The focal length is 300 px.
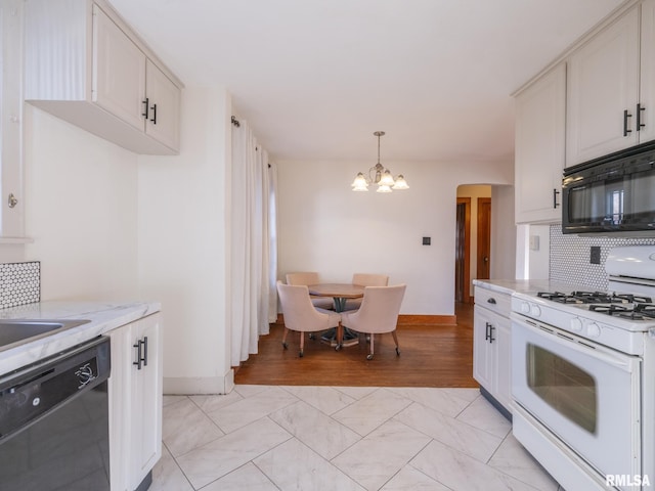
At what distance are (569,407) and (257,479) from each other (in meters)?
1.54

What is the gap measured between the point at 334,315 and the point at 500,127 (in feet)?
8.73

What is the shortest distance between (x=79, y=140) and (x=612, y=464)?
3022 millimetres

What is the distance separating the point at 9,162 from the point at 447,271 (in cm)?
467

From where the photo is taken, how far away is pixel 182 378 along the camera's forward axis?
2373 millimetres

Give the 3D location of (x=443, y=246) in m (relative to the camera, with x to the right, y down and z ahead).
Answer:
(1.76, 0.01, 4.61)

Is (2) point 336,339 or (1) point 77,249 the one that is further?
(2) point 336,339

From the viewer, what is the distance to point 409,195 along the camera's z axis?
4609 mm

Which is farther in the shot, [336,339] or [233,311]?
[336,339]

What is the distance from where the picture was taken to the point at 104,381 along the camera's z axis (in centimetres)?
111

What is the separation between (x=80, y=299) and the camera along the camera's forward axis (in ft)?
5.96

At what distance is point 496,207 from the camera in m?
5.27

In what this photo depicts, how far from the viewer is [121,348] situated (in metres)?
1.22

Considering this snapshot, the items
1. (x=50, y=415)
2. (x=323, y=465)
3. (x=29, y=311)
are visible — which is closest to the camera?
(x=50, y=415)

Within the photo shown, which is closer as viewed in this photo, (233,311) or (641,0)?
(641,0)

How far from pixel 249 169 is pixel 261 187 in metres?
0.63

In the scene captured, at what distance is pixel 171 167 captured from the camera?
2377 millimetres

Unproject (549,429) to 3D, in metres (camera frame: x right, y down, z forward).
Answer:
(1.10, 0.91, 1.51)

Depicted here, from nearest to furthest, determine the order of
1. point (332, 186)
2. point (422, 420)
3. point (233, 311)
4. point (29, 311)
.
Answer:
point (29, 311)
point (422, 420)
point (233, 311)
point (332, 186)

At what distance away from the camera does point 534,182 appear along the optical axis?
2199mm

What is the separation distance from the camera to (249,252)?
3096 millimetres

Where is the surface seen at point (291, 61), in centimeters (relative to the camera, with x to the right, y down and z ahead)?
(-24, -123, 204)

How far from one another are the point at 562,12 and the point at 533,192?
42.4 inches
